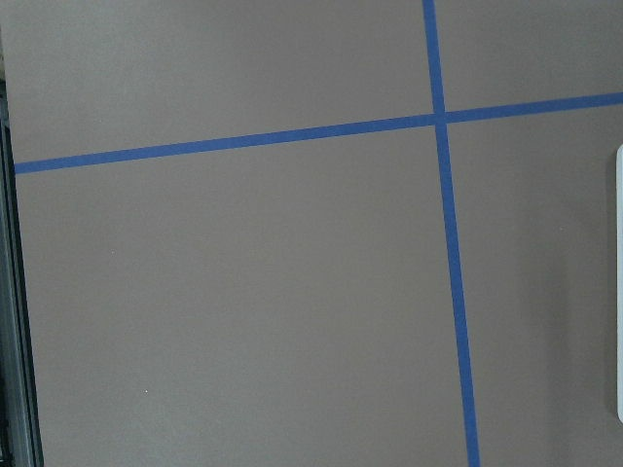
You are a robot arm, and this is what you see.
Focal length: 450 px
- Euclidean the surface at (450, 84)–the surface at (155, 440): 41.7 centimetres
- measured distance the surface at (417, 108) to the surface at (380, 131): 3.8 centimetres
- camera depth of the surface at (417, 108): 39.6 centimetres
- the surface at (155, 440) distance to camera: 41.8 centimetres
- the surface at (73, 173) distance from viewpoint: 42.3 centimetres
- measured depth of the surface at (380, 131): 39.9 centimetres
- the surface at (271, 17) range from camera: 40.7 centimetres
